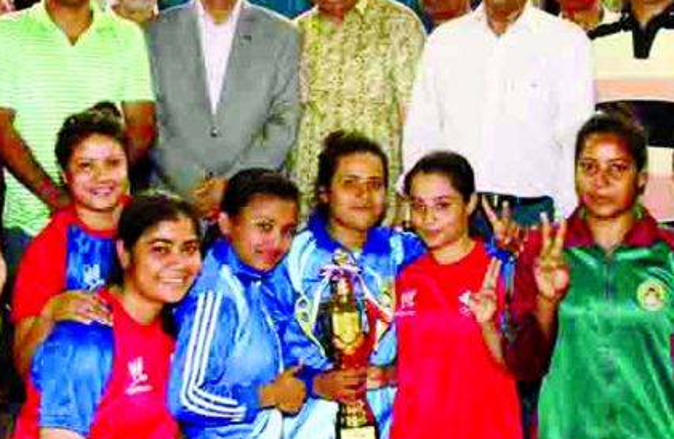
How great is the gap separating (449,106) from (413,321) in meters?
0.85

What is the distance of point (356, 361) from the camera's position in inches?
164

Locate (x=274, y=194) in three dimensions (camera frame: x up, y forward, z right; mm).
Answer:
(75, 3983, -186)

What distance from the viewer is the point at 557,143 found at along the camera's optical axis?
436cm

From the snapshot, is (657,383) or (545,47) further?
(545,47)

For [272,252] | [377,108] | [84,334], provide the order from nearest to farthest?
[84,334] < [272,252] < [377,108]

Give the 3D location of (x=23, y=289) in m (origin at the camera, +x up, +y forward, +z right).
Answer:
(-0.20, 3.87, -0.90)

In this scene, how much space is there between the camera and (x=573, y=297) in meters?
3.53

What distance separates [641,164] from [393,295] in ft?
3.26

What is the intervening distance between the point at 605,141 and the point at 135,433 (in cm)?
143

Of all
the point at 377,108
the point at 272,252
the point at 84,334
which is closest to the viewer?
the point at 84,334

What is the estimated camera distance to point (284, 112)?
4638mm

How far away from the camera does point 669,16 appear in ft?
13.9

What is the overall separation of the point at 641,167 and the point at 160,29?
2.03 meters

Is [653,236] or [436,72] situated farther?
[436,72]

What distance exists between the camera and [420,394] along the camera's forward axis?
400 cm

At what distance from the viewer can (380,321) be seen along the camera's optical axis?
416 cm

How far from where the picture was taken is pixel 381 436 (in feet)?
13.8

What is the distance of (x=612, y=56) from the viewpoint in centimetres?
433

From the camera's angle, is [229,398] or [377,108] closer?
[229,398]

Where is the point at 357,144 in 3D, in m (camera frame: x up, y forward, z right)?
(0.23, 4.03, 0.06)

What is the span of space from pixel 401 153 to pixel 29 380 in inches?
68.3

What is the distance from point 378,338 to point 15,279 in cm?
115
